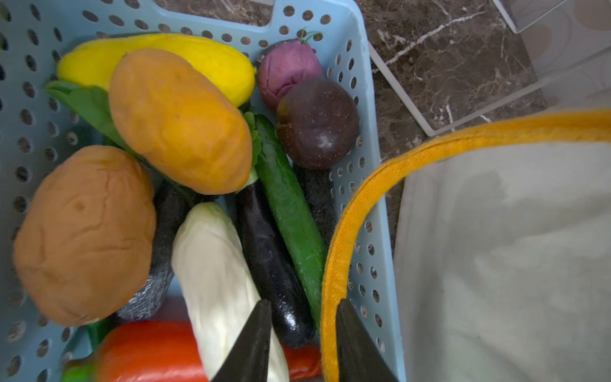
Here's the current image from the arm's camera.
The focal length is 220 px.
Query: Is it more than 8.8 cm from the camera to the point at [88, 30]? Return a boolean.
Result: True
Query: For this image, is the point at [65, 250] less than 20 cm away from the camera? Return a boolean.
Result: True
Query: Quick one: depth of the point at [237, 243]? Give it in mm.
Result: 152 mm
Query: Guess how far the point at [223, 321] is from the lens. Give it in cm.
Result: 12.7 cm
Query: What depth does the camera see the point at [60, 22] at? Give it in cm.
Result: 13.7 cm
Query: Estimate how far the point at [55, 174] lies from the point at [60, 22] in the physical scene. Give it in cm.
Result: 10.5 cm
